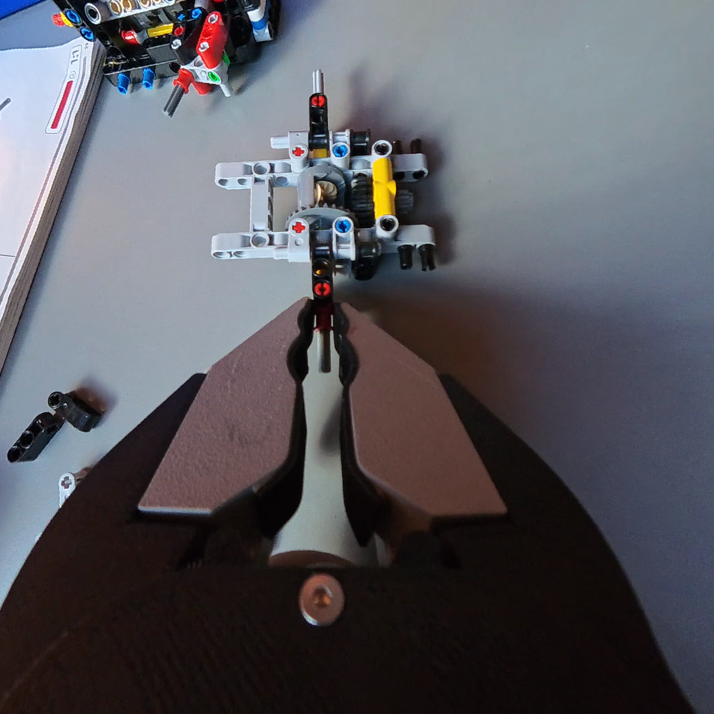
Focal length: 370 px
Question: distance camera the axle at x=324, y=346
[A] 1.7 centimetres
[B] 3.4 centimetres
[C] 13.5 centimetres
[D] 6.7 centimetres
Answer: [C]

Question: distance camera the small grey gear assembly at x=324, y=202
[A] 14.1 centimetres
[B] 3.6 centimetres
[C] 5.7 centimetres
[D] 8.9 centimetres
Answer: [A]

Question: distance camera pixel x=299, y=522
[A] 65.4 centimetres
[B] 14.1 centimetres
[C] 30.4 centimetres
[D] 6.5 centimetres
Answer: [B]

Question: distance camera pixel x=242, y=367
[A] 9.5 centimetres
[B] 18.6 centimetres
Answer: [A]

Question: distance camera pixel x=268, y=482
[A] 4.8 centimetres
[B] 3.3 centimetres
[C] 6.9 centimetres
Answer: [C]

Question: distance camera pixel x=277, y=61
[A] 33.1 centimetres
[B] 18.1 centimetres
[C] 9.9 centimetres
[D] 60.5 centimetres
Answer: [B]

